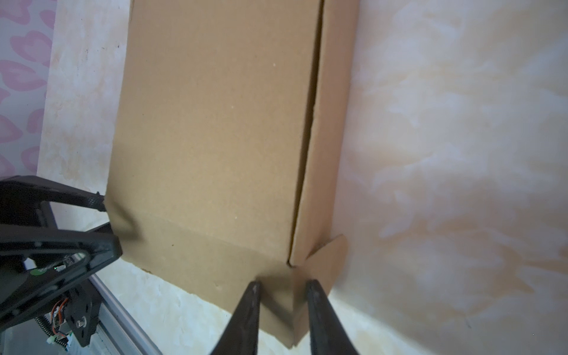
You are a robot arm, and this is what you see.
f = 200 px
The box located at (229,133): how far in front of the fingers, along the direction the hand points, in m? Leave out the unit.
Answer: 0.033
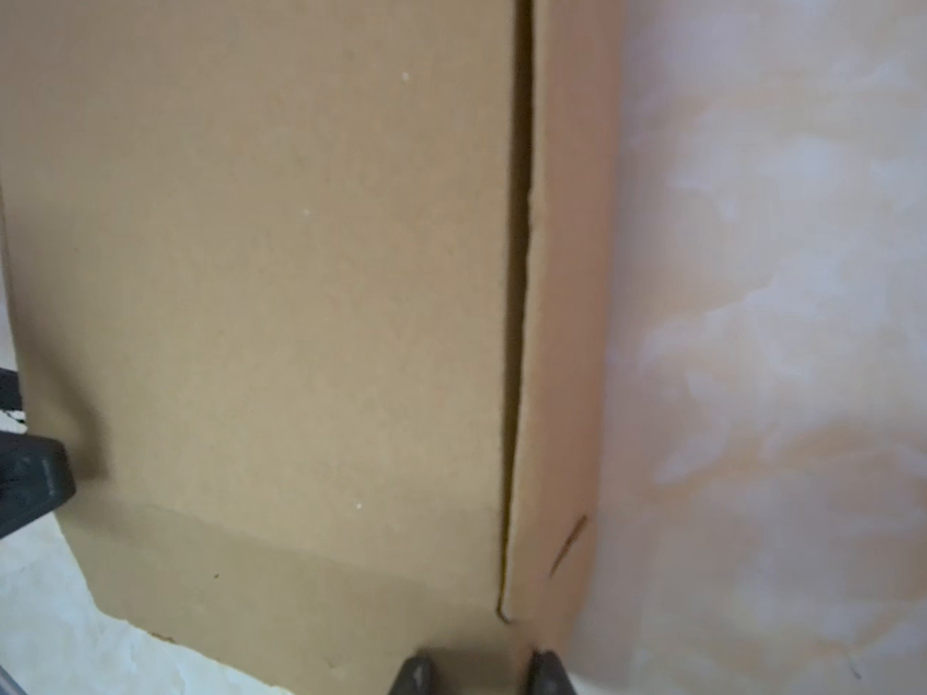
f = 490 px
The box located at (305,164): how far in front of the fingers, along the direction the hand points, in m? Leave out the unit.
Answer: 0.033
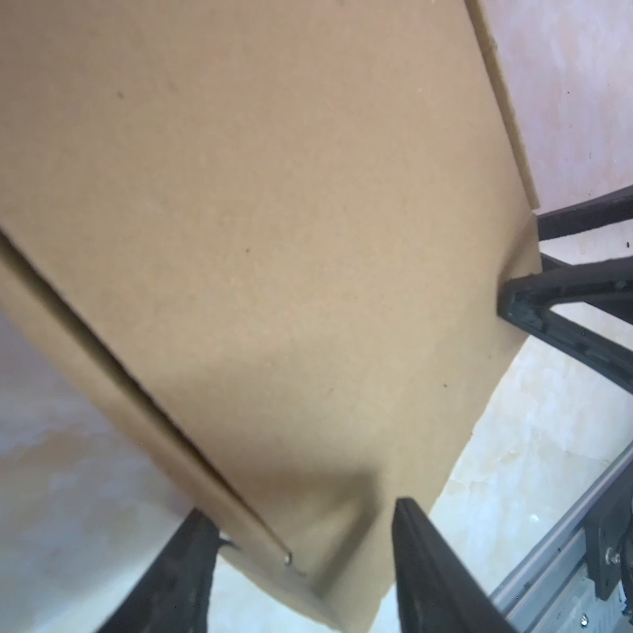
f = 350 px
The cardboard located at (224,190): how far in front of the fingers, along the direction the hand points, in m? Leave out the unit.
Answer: 0.009
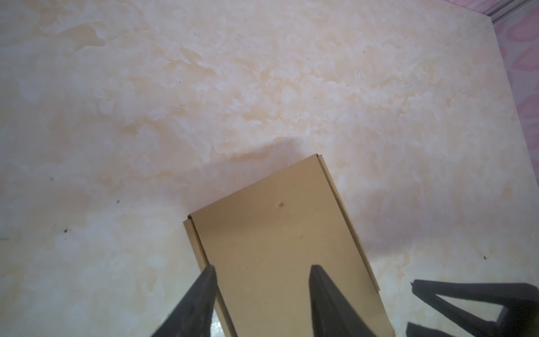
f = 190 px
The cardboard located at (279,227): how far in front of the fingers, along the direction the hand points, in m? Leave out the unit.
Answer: 0.081
